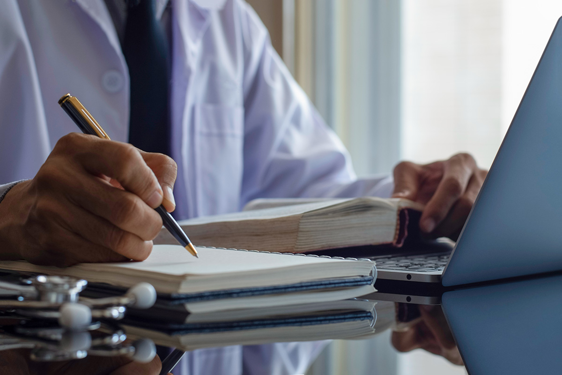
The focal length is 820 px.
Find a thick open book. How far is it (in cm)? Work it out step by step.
Location: (308, 223)
Opposite edges: (162, 233), (418, 219)
Size in the image = √((418 - 162)² + (233 - 219)²) = 256 px
Physical size ≈ 19.8 cm
Distance = focal length · physical size / size in the image = 820 · 19.8 / 256 = 63.4 cm
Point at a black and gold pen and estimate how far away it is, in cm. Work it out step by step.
Location: (99, 132)
Opposite edges: (64, 96), (197, 257)
Size in the image = √((197 - 64)² + (257 - 96)²) = 209 px
Physical size ≈ 13.7 cm
Distance = focal length · physical size / size in the image = 820 · 13.7 / 209 = 53.8 cm
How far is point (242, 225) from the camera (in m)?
0.62
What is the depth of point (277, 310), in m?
0.46
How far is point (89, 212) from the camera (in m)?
0.51
